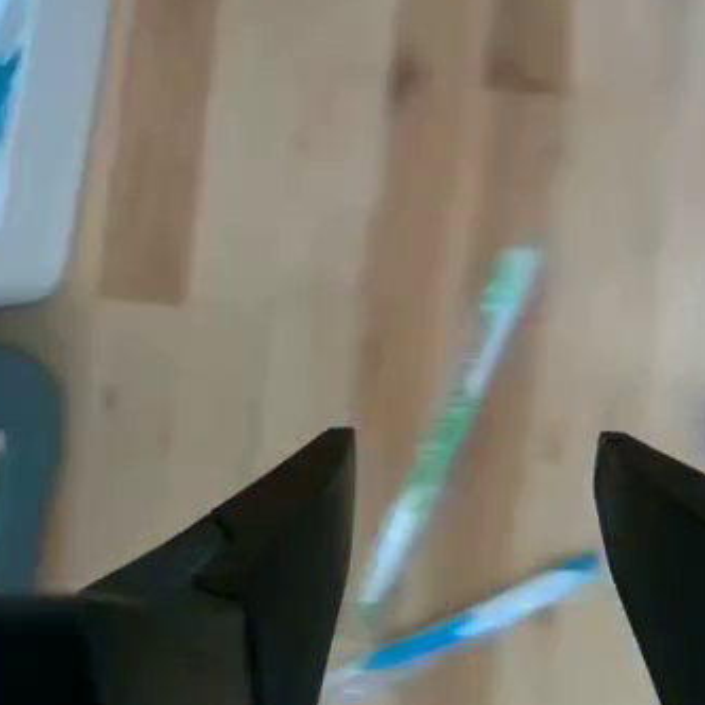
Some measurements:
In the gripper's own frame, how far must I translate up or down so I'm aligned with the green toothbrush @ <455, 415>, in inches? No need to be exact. down 3
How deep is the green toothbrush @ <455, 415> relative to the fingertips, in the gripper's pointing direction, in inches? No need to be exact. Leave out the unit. 7
